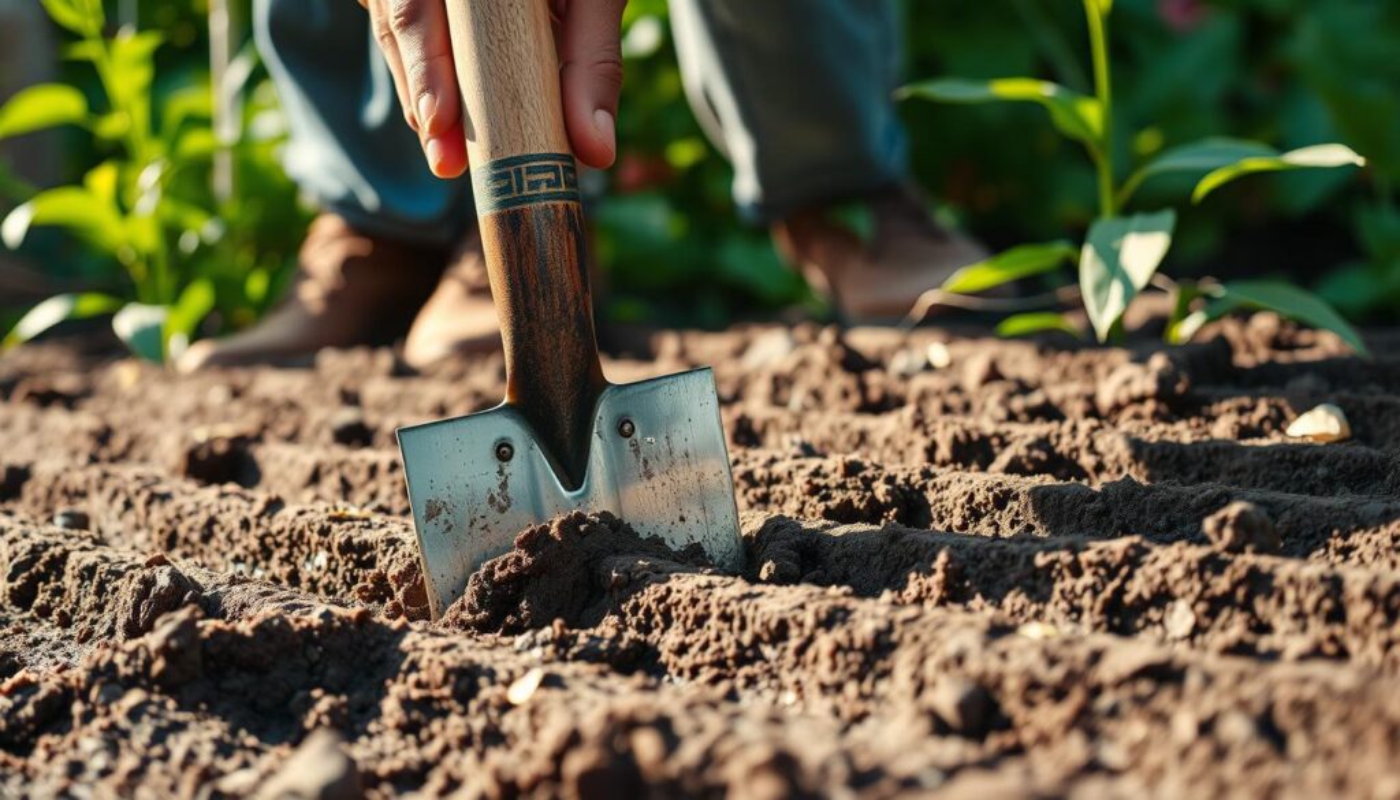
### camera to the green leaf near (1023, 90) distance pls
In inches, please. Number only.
42.1

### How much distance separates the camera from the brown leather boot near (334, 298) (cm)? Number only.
143.8

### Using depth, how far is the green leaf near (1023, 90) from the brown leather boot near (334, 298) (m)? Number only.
0.570

